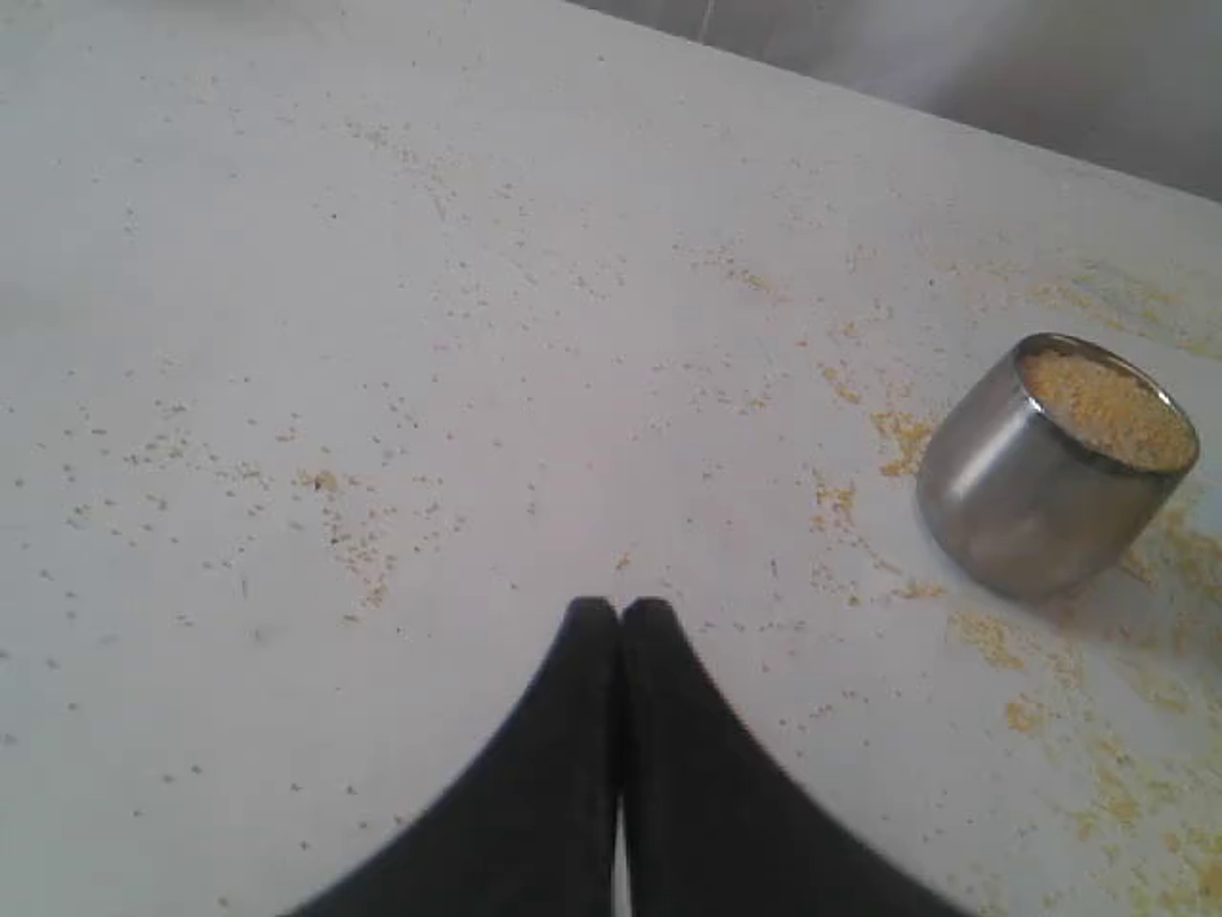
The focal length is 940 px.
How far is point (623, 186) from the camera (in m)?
0.509
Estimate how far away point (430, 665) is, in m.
0.260
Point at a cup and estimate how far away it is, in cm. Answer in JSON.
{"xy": [1054, 488], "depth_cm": 30.5}
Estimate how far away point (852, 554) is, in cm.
34.1
